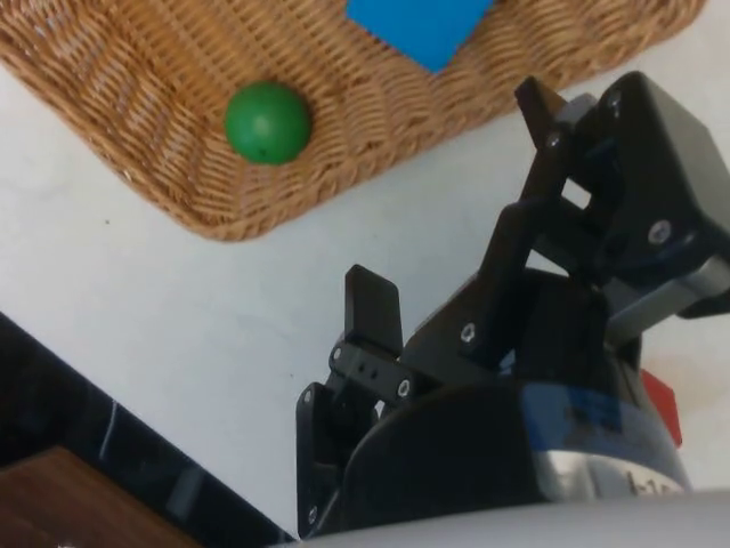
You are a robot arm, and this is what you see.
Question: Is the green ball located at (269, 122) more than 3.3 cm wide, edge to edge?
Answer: yep

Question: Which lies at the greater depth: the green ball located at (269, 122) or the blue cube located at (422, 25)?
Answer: The green ball, by depth.

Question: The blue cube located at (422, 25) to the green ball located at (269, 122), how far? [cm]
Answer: My estimate is 9.8 cm.

